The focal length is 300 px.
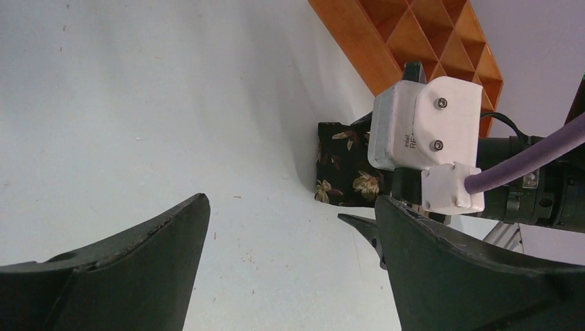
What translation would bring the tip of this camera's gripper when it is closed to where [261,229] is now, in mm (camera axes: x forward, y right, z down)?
(120, -28, 40)

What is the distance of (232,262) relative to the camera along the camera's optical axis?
0.251 meters

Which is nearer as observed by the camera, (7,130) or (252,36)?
(7,130)

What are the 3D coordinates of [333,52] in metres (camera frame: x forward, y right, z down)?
(0.345, 0.045, -0.133)

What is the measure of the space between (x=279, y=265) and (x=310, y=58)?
8.52 inches

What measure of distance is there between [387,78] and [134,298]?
0.343 m

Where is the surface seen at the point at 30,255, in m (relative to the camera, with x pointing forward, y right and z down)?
(0.174, -0.156, 0.053)

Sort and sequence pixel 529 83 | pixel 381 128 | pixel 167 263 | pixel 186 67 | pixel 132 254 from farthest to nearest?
pixel 529 83, pixel 186 67, pixel 381 128, pixel 167 263, pixel 132 254

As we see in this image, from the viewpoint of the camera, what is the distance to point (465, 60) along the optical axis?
45.4cm

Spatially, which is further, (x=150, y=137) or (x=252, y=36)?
(x=252, y=36)

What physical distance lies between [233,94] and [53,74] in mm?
125

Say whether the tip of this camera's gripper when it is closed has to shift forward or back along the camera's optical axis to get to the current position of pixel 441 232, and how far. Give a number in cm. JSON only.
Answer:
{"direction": "back", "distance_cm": 5.5}

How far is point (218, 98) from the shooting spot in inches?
10.00

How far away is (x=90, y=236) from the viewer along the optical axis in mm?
192

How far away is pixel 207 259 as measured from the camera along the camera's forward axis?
23.8 cm

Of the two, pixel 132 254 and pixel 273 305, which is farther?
pixel 273 305

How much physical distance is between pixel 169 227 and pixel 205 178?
0.469 ft

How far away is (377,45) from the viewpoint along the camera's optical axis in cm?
32.6

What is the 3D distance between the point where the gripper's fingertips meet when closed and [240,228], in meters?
0.122

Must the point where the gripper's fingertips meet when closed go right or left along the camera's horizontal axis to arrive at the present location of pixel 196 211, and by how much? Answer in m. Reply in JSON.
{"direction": "left", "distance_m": 0.041}

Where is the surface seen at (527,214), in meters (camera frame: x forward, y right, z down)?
(0.181, 0.144, 0.030)

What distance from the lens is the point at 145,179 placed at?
215 mm

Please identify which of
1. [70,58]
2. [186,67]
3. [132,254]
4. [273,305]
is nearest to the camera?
[132,254]

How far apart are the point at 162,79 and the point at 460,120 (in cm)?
20.6

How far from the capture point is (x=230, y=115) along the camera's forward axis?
26.0 cm

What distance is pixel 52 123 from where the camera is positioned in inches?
7.27

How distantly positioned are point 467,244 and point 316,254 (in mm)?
235
